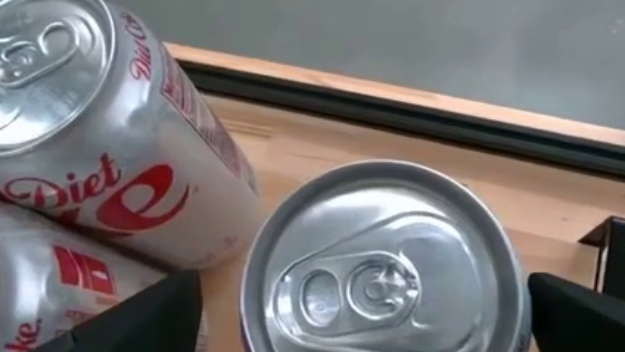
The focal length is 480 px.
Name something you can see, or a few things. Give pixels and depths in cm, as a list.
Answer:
- silver-topped can [381,304]: 9.8 cm
- Diet Coke can [93,125]: 12.2 cm

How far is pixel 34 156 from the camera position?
0.12 metres

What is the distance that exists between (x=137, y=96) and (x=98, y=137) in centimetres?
1.5

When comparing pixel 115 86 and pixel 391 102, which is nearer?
pixel 115 86

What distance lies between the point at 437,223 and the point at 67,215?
0.10 meters

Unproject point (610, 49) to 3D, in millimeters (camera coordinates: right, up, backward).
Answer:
(827, 350, -1311)

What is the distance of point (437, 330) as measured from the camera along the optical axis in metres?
0.09

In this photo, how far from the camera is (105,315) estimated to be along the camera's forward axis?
0.08 m

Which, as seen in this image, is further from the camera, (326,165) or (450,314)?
(326,165)

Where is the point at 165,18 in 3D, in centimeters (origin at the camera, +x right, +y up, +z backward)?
(-47.4, 51.0, -160.6)

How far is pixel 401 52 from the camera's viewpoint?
4.642ft

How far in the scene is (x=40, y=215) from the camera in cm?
13.4

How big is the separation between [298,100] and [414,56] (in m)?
1.08

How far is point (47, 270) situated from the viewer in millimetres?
117

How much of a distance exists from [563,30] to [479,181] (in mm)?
1222

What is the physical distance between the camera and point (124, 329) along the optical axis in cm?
7.4

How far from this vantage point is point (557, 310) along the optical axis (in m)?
0.09
